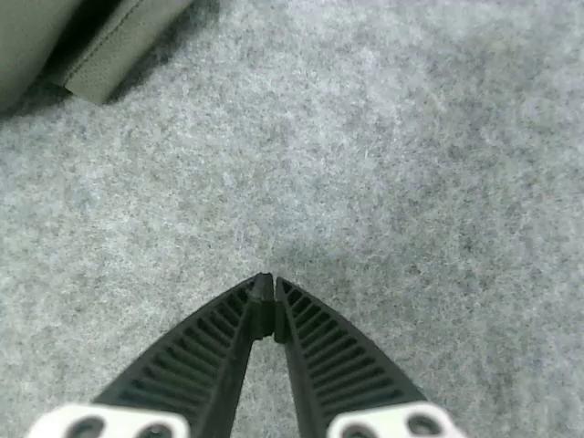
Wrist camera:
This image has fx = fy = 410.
For the log: distance between the point at column 557, row 25 and the olive shirt at column 100, row 46, in cm? Number only. 15.8
Could you estimate how far the olive shirt at column 100, row 46 is from the camera, in cm? Number only. 13.3
For this image, determine the depth of the point at column 102, row 61. (Unit: cm) Number only. 13.5
distance camera the point at column 67, row 173
(Unit: cm) Number only. 14.4
I'd like to know the distance between the point at column 102, row 61 and the point at column 476, row 279. (Unit: cm) Number only. 14.3
Quick check: how far is the point at column 533, row 148 from the point at column 67, row 173, in cm? Number only. 16.2
Estimate the distance between the camera and the point at column 495, row 135. (Unit: cm) Number only. 14.4
Please report the distance between the lens and the point at column 557, row 25. (Unit: cm) Number only. 14.8
